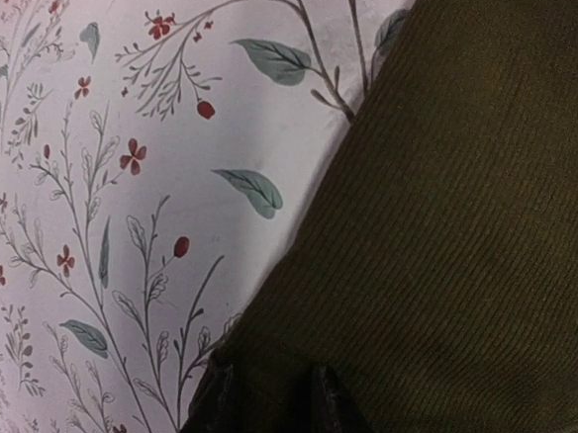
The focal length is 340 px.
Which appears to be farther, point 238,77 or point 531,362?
point 238,77

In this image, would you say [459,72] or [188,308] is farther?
[188,308]

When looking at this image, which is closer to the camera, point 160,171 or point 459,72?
point 459,72

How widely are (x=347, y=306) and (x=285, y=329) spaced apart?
20 millimetres

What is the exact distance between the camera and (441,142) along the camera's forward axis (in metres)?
0.085

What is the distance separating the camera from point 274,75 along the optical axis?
0.350ft

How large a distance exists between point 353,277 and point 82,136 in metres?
0.130

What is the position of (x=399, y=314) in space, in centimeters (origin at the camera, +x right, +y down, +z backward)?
(3.1, 2.7, -8.8)

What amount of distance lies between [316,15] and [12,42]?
0.730 ft

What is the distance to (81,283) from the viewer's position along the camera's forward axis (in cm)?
12.9

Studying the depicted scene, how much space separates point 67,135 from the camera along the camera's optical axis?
134 mm

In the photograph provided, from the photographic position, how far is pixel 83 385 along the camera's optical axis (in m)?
0.130

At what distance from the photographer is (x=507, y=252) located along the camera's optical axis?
3.12 inches

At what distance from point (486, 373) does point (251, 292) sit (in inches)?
3.05

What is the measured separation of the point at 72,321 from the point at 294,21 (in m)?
0.160

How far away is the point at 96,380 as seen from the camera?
12.7 centimetres

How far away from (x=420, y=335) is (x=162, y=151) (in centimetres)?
10.6

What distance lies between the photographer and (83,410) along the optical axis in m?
0.131

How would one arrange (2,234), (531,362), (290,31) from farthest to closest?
(2,234) > (290,31) > (531,362)

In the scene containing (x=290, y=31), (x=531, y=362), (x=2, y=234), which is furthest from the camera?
(x=2, y=234)

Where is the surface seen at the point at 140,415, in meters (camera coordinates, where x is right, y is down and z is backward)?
(-0.064, 0.088, -0.120)

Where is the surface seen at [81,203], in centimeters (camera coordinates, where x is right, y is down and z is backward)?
(-9.1, -0.6, -13.0)

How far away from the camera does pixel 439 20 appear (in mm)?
85
